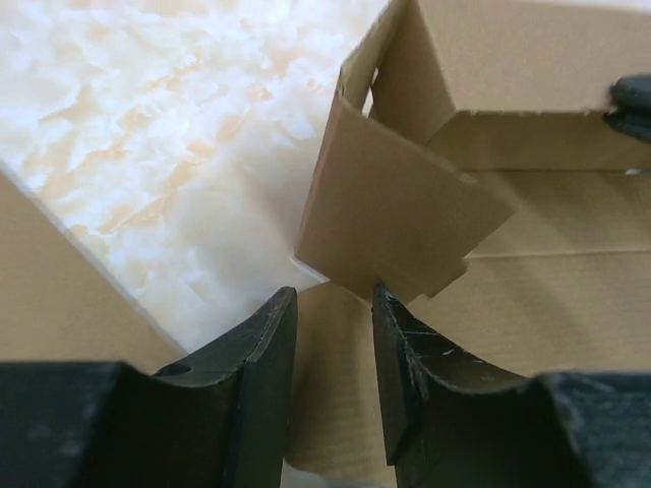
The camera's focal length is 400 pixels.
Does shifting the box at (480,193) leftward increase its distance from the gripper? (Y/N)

N.

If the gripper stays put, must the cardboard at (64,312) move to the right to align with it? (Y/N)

Y.

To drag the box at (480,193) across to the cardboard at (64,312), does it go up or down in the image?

Down.

